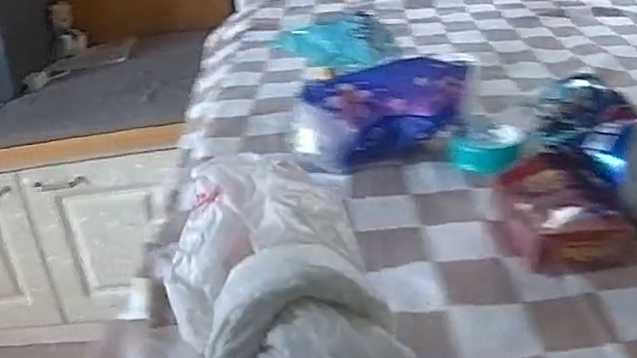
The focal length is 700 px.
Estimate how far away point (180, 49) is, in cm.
157.5
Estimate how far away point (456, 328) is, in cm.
30.4
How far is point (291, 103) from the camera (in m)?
0.58
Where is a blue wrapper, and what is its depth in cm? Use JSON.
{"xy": [369, 115], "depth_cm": 44.3}
